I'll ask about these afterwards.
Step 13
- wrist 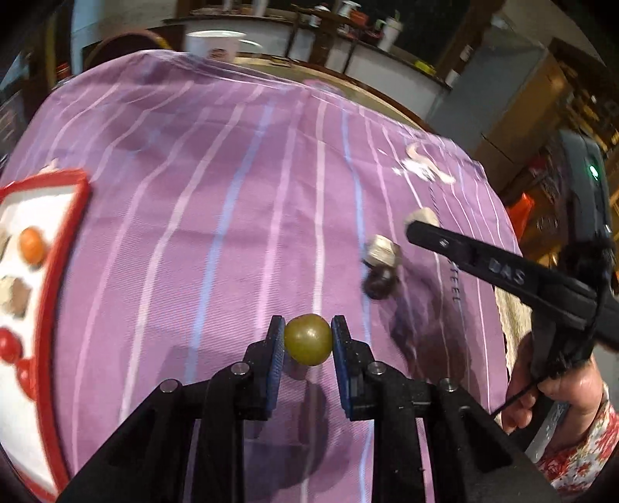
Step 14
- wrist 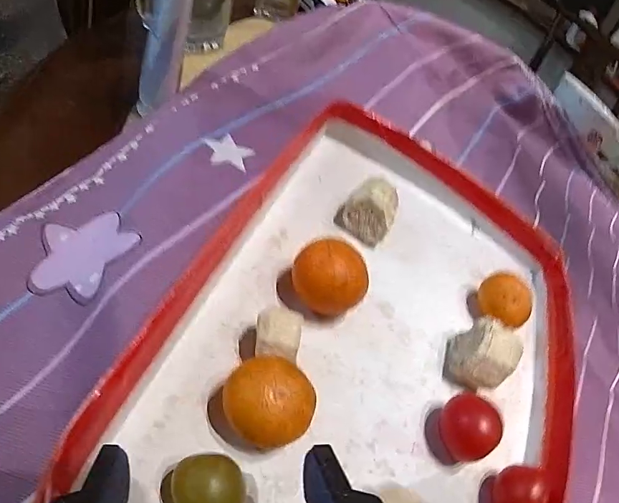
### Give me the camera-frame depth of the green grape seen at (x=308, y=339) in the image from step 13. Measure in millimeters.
104

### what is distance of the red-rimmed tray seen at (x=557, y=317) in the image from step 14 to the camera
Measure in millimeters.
270

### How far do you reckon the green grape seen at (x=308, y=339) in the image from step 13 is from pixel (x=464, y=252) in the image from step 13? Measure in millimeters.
89

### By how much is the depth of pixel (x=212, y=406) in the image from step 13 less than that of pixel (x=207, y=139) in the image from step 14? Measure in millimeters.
213

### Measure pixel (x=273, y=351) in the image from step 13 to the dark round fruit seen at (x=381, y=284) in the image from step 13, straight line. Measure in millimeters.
124

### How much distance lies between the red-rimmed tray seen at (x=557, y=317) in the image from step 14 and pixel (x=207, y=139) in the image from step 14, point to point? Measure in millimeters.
259

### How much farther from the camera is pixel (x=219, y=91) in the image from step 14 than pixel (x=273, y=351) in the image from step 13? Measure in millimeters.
220

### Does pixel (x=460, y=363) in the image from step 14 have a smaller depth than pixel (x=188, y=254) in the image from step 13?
No

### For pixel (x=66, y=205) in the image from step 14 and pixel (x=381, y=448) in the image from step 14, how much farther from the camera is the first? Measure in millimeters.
45

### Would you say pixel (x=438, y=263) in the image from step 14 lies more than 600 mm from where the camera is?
No

